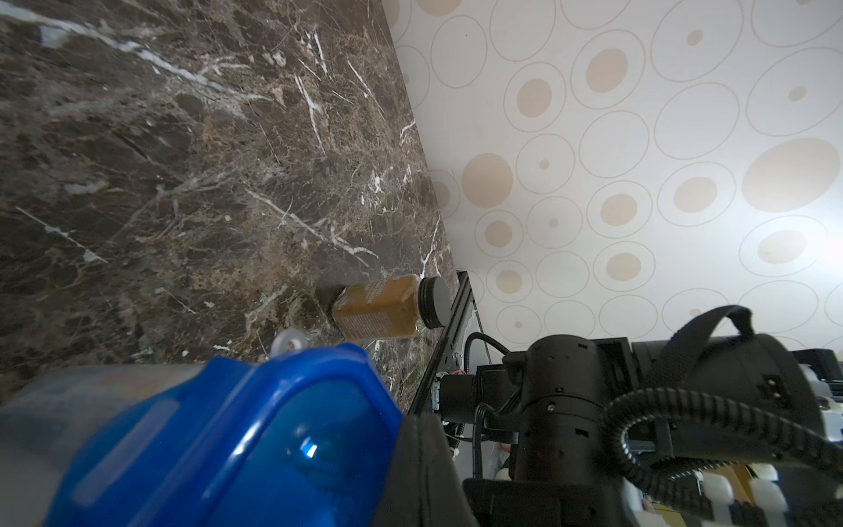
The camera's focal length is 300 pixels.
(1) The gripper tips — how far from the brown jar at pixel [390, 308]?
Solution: about 163 mm
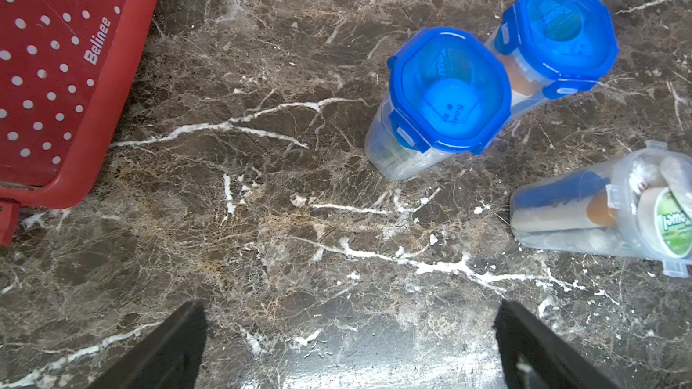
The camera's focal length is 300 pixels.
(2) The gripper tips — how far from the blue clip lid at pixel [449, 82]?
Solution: about 155 mm
